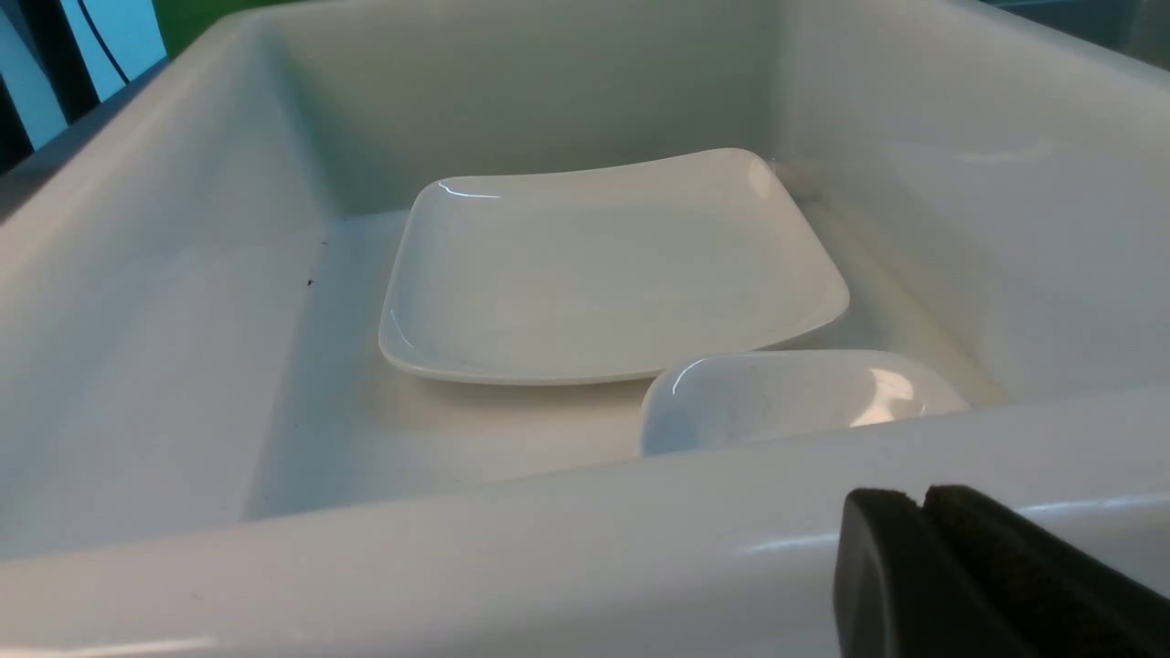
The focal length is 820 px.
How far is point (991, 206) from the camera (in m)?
0.375
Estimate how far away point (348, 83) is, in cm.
54.4
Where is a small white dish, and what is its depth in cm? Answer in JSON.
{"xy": [579, 277], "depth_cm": 50.3}
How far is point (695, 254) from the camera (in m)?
0.515
